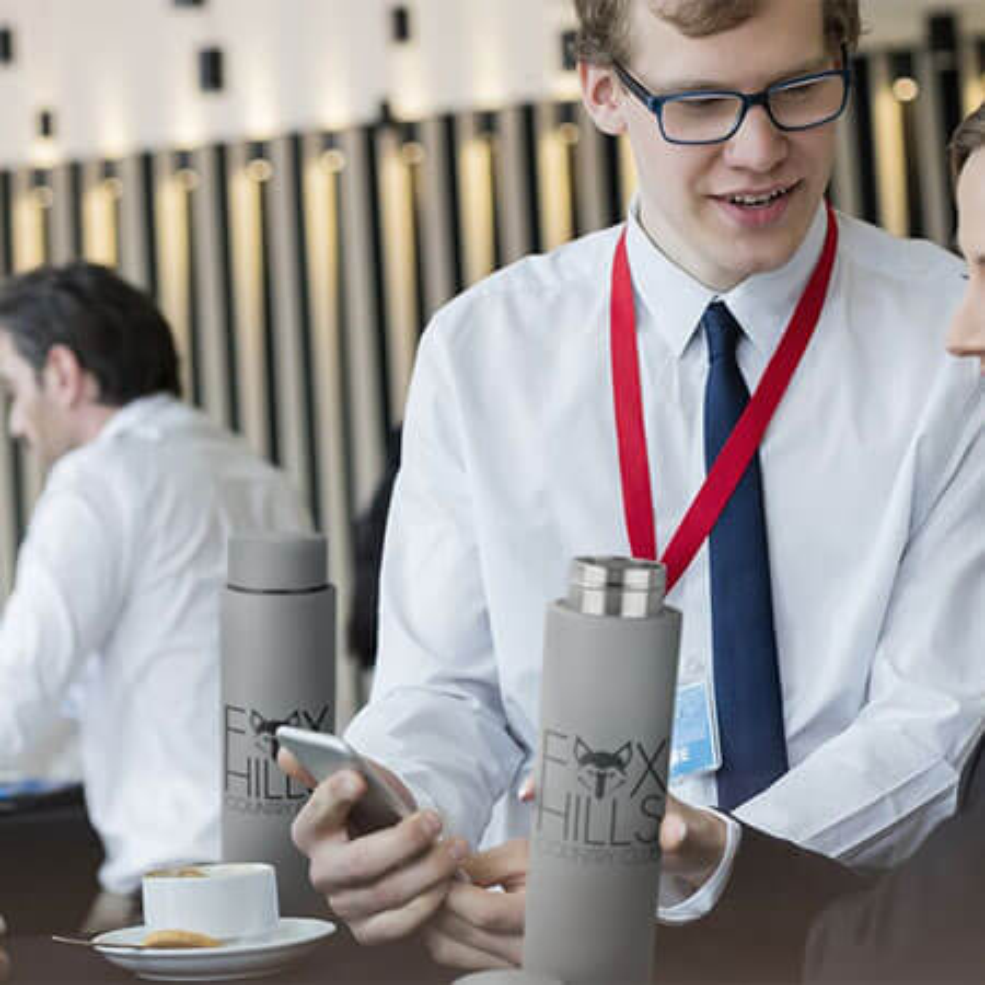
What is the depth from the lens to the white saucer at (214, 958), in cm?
122.7
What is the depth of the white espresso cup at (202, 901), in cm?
127.7
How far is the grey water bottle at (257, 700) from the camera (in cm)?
138.2
